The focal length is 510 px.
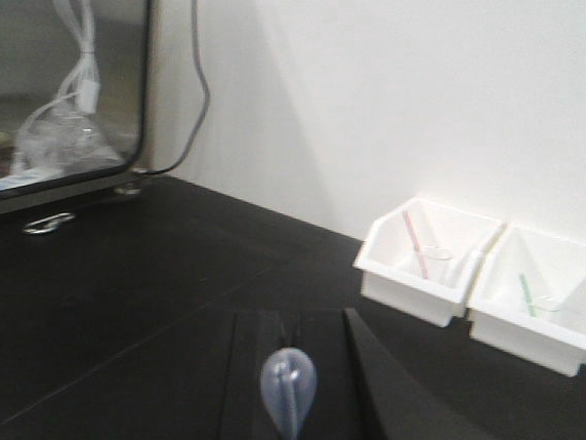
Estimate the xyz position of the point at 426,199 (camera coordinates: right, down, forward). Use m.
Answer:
(0.233, -0.036, 0.885)

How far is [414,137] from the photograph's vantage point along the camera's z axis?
87.1 cm

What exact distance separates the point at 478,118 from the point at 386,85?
165 millimetres

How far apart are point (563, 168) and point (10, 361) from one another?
770mm

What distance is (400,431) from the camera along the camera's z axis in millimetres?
74

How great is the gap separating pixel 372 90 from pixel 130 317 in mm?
555

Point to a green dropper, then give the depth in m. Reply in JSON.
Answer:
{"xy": [527, 293], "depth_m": 0.661}

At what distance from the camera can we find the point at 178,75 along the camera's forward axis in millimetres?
1105

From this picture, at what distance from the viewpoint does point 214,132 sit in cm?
109.0

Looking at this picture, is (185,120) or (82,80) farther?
(185,120)

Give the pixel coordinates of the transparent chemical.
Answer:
(289, 387)

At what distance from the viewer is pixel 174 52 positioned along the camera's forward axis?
1097mm

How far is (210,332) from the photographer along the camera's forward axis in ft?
2.032

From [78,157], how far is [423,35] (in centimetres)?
63.5

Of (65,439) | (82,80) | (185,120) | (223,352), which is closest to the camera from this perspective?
(223,352)

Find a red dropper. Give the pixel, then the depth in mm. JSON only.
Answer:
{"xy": [415, 246], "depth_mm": 763}

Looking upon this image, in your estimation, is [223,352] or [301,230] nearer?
[223,352]

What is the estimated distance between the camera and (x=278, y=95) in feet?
3.251

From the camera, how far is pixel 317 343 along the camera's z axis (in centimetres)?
10.5

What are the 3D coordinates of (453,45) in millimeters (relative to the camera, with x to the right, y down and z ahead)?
(255, -278, 808)
